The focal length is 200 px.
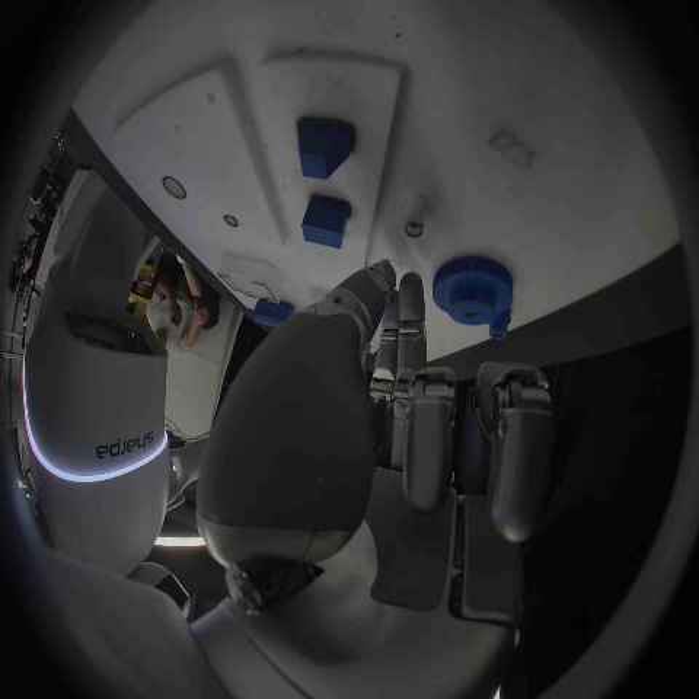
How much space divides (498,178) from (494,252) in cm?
4.5

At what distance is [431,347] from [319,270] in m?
0.186

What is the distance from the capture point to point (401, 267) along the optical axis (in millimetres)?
143

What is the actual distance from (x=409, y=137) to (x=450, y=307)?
9.8cm

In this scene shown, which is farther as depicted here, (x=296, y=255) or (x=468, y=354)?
(x=468, y=354)

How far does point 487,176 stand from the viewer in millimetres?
62

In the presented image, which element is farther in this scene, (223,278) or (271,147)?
(223,278)

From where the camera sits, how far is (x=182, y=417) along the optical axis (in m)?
1.235

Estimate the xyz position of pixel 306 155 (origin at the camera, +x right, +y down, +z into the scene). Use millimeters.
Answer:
(-16, -56, 56)

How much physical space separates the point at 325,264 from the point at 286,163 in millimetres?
82

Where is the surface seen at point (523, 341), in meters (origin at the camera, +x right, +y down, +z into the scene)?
(0.194, -0.010, 0.170)

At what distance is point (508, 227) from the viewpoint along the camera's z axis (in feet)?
0.254

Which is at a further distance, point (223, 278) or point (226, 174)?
point (223, 278)

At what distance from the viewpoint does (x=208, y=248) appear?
17.7 centimetres

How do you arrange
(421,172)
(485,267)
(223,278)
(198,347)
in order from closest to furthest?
1. (421,172)
2. (485,267)
3. (223,278)
4. (198,347)

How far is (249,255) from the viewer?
18.1cm

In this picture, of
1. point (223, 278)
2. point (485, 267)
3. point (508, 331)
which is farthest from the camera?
point (223, 278)

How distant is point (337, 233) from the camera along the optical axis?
0.093 meters

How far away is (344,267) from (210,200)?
4.34 inches

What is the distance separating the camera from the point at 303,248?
0.455 feet

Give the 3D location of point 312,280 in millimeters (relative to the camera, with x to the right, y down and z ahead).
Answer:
(-41, -61, 202)

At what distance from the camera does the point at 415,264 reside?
135 millimetres

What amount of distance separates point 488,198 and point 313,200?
0.090m
